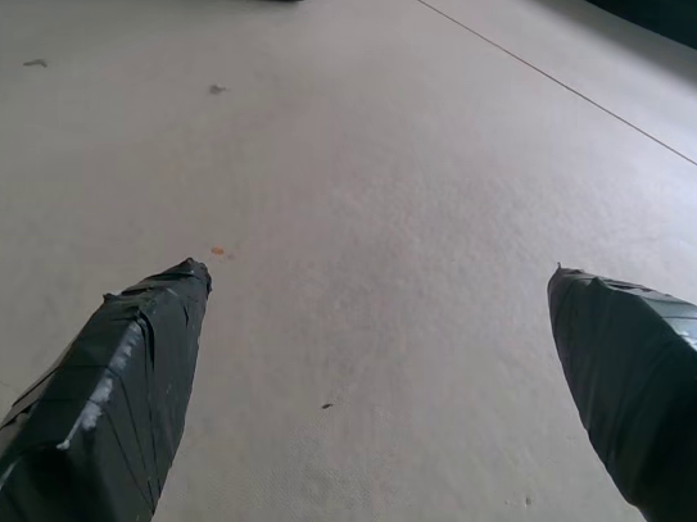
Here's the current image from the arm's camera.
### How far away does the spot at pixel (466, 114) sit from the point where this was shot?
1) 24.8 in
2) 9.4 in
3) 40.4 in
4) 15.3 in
2

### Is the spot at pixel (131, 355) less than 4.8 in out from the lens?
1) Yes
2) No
1

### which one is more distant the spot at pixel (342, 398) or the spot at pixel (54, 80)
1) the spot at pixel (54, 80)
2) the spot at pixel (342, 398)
1

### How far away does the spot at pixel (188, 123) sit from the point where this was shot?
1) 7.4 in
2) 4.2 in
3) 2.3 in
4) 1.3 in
1

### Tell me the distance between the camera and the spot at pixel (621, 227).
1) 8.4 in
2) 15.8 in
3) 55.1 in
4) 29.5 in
1

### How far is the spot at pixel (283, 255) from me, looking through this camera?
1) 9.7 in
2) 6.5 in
2

